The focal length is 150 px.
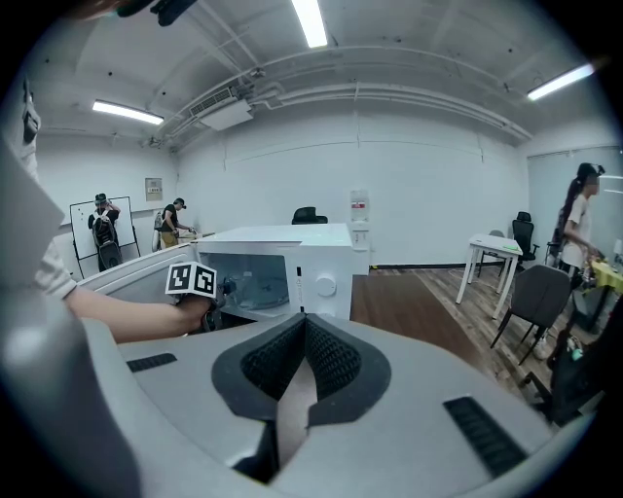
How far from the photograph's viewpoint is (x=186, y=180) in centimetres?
293.2

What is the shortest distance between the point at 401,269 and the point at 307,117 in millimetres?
3136

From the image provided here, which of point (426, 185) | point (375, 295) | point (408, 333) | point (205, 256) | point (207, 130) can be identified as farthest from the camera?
point (207, 130)

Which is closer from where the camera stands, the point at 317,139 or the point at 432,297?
the point at 432,297

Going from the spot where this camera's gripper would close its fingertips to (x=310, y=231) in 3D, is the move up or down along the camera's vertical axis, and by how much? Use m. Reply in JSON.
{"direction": "up", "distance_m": 0.086}

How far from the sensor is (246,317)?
0.391 metres

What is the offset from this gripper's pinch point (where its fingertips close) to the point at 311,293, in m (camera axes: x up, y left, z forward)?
(-0.045, -0.010, 0.180)

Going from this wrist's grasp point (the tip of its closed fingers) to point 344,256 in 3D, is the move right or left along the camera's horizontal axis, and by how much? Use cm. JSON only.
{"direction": "right", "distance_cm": 6.6}

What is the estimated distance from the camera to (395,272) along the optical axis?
2243 mm

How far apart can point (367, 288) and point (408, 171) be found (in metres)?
2.369

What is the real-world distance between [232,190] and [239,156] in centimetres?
70.3

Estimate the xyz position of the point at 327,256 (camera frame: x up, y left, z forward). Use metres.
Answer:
(-0.021, -0.031, 0.256)

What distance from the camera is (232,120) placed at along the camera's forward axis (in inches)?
80.18

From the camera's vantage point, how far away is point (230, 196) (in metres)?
2.756

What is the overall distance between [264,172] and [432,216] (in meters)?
3.048

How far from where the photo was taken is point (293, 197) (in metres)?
2.482

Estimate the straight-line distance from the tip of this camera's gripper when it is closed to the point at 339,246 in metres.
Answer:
0.159

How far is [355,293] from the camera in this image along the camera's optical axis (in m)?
0.536

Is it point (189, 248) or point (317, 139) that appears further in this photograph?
point (317, 139)

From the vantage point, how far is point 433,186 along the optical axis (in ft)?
6.289

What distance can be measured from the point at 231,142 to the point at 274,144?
3.392 feet

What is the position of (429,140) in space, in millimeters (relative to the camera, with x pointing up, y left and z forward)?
(1734, -2004, 1741)

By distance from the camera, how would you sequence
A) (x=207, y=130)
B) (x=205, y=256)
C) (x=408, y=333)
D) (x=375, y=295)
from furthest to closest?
1. (x=207, y=130)
2. (x=375, y=295)
3. (x=205, y=256)
4. (x=408, y=333)

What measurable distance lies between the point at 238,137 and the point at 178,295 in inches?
132.03

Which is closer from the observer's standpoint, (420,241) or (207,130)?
(420,241)

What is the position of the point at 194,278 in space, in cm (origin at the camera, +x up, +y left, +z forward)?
(-6.8, 22.9, 24.5)

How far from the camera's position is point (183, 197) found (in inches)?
120.89
